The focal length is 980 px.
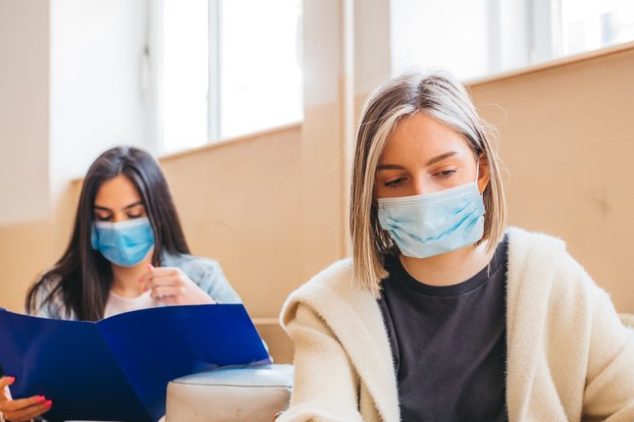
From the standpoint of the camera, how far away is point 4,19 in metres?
5.02

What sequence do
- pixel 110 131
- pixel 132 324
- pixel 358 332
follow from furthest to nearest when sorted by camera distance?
1. pixel 110 131
2. pixel 132 324
3. pixel 358 332

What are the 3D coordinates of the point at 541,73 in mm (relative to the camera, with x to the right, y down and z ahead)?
(529, -325, 2312)

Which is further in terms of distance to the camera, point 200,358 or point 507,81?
point 507,81

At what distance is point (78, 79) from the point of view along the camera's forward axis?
4.53 metres

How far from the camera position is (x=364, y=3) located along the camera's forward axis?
110 inches

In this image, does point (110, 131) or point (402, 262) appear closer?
point (402, 262)

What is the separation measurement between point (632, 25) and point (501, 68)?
399mm

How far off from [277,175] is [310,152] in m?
0.33

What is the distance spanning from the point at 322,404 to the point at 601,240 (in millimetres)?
1201

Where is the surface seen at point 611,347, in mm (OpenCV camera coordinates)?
(392, 182, 1285)

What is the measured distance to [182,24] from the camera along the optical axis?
4566 millimetres

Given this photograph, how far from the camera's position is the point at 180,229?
2.35 meters

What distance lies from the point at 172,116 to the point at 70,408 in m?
2.91

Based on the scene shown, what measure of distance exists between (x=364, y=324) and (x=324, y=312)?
0.06 m

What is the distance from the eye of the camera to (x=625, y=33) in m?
2.49

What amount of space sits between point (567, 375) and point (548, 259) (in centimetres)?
16

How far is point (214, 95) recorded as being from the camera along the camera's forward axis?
4158 mm

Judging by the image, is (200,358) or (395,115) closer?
(395,115)

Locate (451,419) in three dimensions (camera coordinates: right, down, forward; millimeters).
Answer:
(182, 281, 1302)

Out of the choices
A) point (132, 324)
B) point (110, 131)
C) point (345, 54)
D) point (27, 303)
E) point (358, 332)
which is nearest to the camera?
point (358, 332)

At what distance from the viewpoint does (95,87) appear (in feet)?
15.0

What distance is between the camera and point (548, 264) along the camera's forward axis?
133 centimetres
